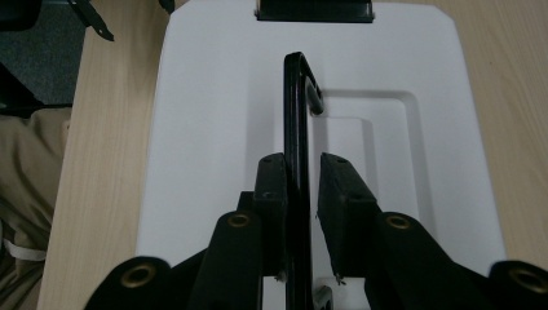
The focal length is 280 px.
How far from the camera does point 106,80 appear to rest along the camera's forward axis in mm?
310

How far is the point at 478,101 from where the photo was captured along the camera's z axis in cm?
31.8

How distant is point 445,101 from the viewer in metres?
0.157

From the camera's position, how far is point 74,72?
102.6cm

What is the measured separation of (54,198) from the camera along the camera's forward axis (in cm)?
37.4

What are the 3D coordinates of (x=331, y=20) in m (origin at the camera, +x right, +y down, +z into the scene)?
(0.036, -0.084, 0.172)

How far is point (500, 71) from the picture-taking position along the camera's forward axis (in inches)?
12.96

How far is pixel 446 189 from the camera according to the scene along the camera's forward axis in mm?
143

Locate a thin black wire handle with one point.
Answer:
[296, 116]

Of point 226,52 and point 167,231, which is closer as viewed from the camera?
point 167,231

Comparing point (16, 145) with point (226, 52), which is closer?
point (226, 52)

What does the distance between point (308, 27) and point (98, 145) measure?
24.6 centimetres

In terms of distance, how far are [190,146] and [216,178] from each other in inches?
0.87

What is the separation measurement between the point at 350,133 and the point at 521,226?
0.260 m

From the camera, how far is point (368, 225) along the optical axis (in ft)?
0.251

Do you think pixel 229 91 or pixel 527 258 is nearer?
pixel 229 91

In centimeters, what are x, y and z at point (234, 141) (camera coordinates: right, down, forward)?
(-2.0, -0.8, 14.7)

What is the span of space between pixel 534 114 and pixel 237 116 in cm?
35.7
